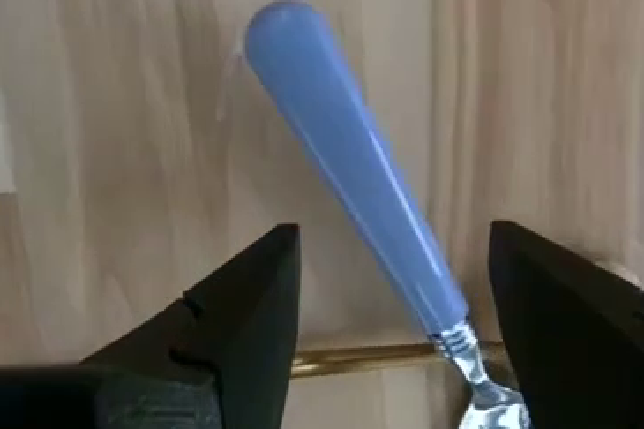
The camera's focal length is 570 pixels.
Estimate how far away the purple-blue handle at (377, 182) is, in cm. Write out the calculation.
True size ≈ 9.3 cm
Edge pixels: (266, 8), (464, 319)
Size in the image = √((464 - 266)² + (319 - 8)²) = 369 px
Distance from the camera = focal length · true size / size in the image = 570 · 9.3 / 369 = 14.4 cm
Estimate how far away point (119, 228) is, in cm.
14.5
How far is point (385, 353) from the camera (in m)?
0.156
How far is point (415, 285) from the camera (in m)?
0.145
